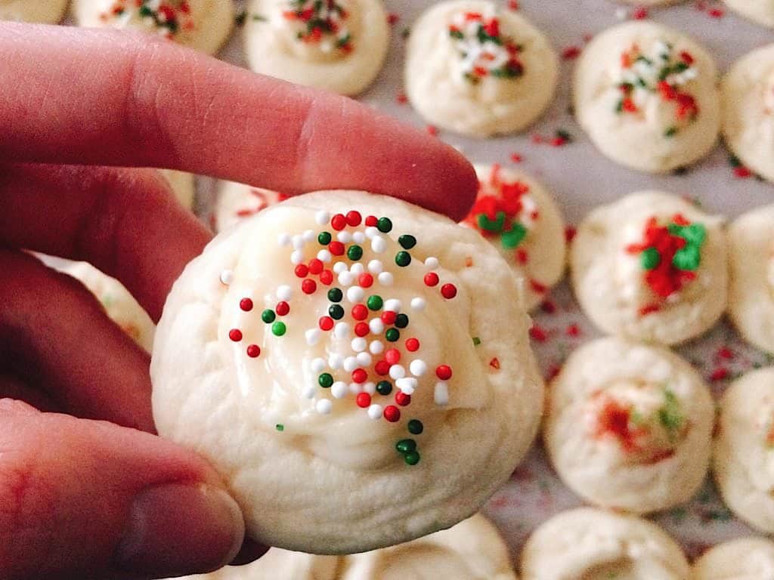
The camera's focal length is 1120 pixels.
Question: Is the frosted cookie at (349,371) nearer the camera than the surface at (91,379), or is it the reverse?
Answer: the frosted cookie at (349,371)

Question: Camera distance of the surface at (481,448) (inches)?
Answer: 5.4 inches

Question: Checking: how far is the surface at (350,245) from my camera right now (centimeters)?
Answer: 13.6 centimeters

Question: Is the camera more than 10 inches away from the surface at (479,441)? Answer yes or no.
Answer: no

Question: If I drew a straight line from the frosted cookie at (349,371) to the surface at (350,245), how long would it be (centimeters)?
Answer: 1.6 centimeters

